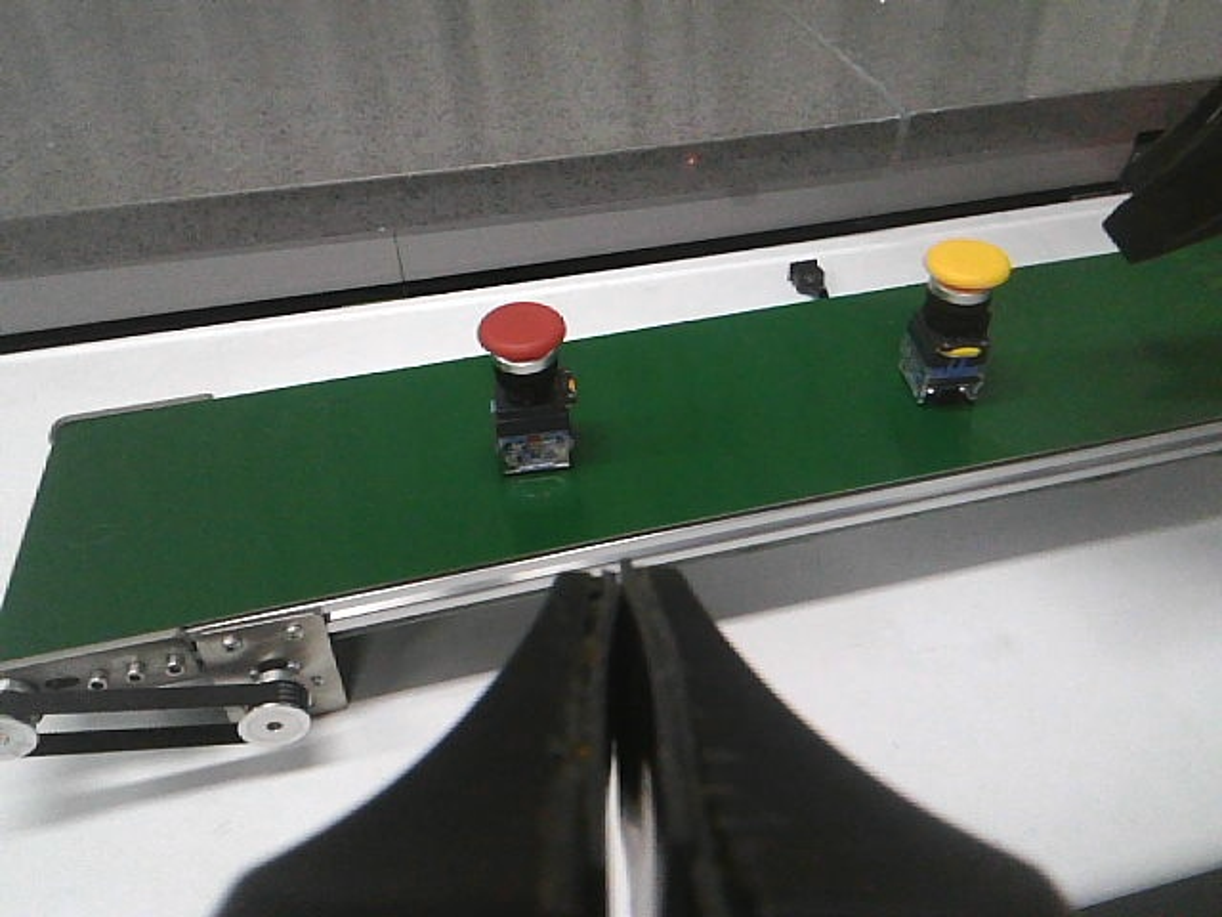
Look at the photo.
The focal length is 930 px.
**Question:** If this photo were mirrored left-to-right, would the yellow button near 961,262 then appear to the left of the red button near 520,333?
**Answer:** yes

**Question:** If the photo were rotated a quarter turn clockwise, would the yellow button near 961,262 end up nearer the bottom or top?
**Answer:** bottom

